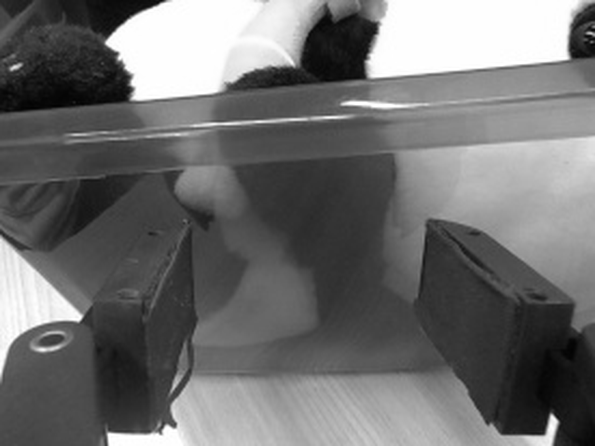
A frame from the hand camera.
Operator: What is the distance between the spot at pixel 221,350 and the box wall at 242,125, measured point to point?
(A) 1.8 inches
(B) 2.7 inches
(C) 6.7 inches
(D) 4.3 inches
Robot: (D) 4.3 inches
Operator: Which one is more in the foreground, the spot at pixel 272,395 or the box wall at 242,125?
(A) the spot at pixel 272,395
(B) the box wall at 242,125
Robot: (B) the box wall at 242,125
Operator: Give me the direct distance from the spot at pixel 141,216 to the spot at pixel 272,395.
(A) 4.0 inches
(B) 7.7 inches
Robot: (A) 4.0 inches
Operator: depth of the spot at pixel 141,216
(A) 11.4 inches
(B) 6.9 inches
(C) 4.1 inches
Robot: (C) 4.1 inches
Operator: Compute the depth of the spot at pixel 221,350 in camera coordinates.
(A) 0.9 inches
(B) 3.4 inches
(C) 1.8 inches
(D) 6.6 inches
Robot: (D) 6.6 inches
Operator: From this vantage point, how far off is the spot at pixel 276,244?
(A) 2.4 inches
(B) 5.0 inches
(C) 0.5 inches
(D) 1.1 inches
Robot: (B) 5.0 inches
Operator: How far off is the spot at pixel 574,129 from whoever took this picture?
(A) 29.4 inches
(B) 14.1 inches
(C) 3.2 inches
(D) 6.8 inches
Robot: (C) 3.2 inches
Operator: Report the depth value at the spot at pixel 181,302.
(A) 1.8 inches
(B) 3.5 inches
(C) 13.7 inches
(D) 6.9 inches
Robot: (B) 3.5 inches
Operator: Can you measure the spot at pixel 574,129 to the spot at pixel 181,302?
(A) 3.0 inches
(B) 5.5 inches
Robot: (A) 3.0 inches
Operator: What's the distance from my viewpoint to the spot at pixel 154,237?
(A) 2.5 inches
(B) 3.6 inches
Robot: (B) 3.6 inches
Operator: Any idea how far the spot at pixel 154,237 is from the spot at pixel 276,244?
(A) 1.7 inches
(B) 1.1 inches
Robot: (A) 1.7 inches
